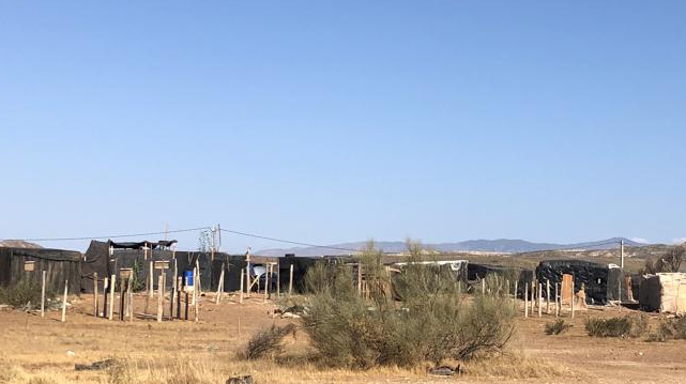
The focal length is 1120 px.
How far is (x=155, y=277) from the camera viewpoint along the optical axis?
62.7 meters

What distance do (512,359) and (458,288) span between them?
187 cm

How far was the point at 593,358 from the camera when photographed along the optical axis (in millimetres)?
25822

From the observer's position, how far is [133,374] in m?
19.1

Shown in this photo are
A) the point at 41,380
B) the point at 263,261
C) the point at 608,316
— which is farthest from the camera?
the point at 263,261

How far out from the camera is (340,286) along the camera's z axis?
73.7 ft

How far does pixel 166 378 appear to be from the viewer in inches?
726

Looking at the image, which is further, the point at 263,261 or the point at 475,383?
the point at 263,261

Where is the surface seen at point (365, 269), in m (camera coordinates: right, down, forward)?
(0.52, 1.75, 25.38)

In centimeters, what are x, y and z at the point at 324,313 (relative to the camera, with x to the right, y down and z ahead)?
(-33, 234, 2157)

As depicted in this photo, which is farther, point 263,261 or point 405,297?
point 263,261

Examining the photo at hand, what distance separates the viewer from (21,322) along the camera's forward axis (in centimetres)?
3813

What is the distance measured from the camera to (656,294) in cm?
5364

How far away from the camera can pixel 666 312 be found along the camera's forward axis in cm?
5184

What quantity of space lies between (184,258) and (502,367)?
45.6 meters

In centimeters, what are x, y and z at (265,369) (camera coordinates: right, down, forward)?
(-140, 327, 2090)

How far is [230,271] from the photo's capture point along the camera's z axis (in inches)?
2631

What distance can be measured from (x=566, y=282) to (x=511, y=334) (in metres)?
37.8

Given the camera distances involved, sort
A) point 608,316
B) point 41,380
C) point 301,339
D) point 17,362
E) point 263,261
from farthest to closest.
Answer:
1. point 263,261
2. point 608,316
3. point 301,339
4. point 17,362
5. point 41,380

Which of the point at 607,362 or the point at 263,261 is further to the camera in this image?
the point at 263,261

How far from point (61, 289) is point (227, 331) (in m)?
20.7

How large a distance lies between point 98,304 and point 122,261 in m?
16.5

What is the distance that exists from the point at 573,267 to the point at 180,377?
46.3 m
